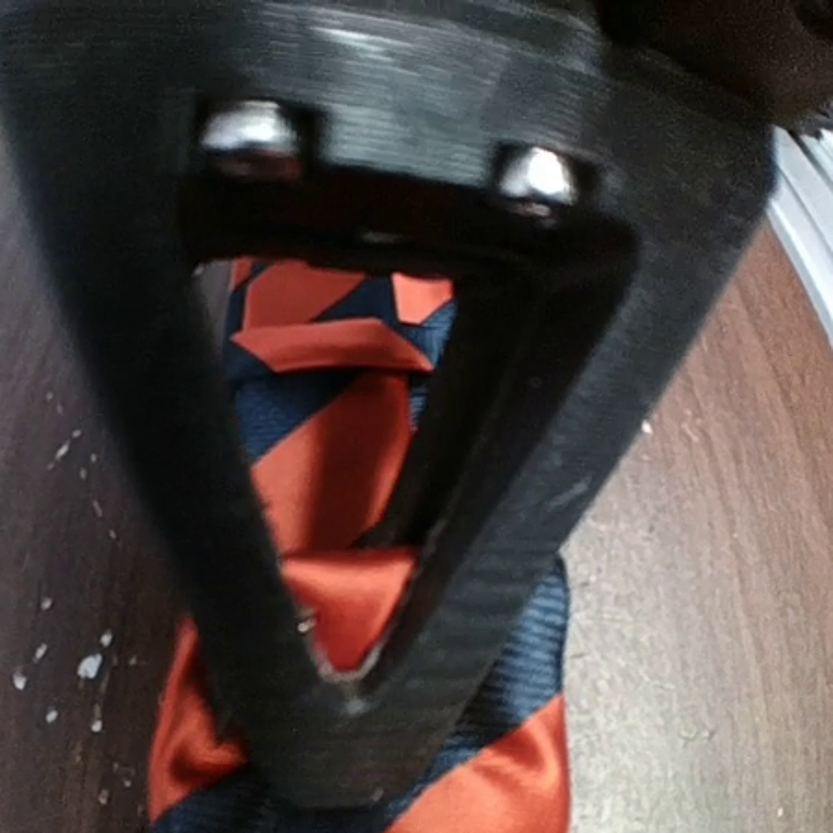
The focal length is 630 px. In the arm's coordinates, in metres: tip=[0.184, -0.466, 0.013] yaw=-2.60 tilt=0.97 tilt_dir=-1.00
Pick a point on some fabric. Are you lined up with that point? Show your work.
Fabric: pixel (331, 351)
Where the gripper would land, going straight down: (347, 788)
Offset right in the picture ≈ -0.002 m
Offset up in the picture ≈ 0.078 m
Picture right, in the arm's axes = (cos(yaw), sin(yaw)) = (cos(-2.60), sin(-2.60)) = (-0.857, -0.516)
Picture up, in the arm's axes = (-sin(yaw), cos(yaw)) = (0.516, -0.857)
Move = offset right * picture right + offset up * picture up = -0.002 * (-0.857, -0.516) + 0.078 * (0.516, -0.857) = (0.042, -0.066) m
New position = tip + move = (0.184, -0.466) + (0.042, -0.066) = (0.226, -0.532) m
Distance to move = sqrt(0.042^2 + (-0.066)^2) = 0.078 m
Lined up (within 0.02 m)? 0.078 >= 0.02, so no
